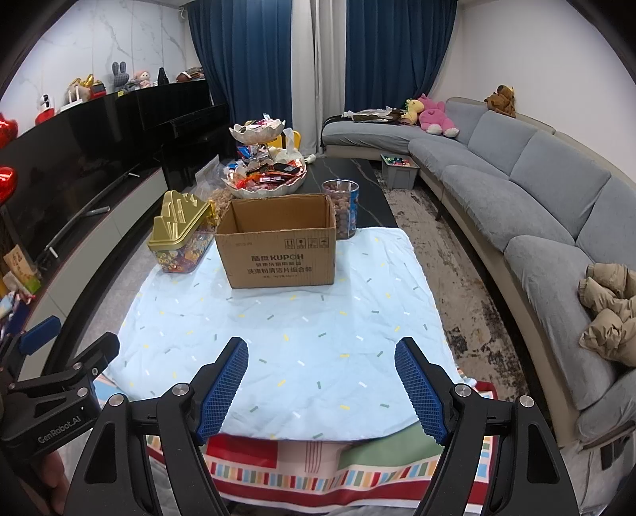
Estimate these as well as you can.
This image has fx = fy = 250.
[INFO] spatial distance the two-tier white bowl stand near (264,175) to the gold lid near (181,234) (cm): 32.5
[INFO] camera range to the grey bin near (399,171) (cm): 171.7
[INFO] the surface at (250,173)/the pale blue cloth near (286,334) farther from lens: surface at (250,173)
[INFO] the grey curved sofa near (516,191) z-depth (cm): 100.4
[INFO] range to the open brown cardboard box near (278,242) (cm): 44.6
